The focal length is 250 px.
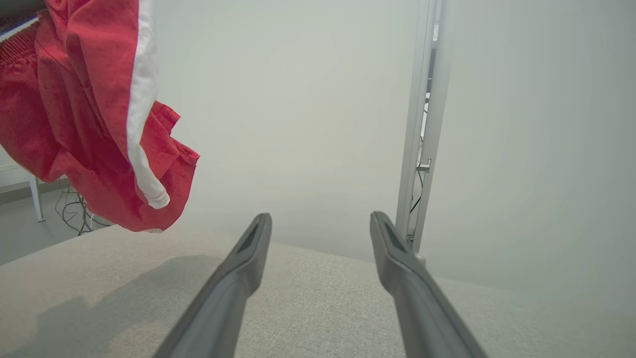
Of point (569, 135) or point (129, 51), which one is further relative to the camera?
point (569, 135)

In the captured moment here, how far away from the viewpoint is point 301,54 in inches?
23.33

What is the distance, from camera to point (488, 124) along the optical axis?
1.677ft

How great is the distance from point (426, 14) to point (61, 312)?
76.7 centimetres

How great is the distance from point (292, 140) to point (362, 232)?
0.317 metres

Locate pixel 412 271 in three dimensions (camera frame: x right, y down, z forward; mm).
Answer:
(28, 22, 73)

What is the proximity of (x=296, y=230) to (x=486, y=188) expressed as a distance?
1.652ft

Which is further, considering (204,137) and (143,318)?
(204,137)

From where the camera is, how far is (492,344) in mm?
247

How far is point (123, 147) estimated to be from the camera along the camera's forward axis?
0.183 meters

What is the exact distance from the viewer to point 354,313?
0.937 ft

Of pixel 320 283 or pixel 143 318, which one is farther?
pixel 320 283

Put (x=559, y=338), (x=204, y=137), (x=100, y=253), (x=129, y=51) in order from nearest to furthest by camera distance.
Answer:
(x=129, y=51)
(x=559, y=338)
(x=100, y=253)
(x=204, y=137)

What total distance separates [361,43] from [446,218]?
45.5cm

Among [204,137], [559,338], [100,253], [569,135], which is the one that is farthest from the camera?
[204,137]

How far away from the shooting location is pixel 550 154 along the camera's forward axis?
1.593 ft

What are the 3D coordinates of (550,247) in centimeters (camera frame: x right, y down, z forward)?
(52.1, 11.0, 53.3)

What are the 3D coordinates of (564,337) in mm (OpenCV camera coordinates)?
(274, 155, 258)

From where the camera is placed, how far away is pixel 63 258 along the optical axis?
39.7 centimetres

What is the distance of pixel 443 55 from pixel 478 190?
11.92 inches

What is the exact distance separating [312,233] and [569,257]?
0.615 m

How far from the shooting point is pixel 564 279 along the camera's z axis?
540 mm

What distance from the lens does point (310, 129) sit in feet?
2.105
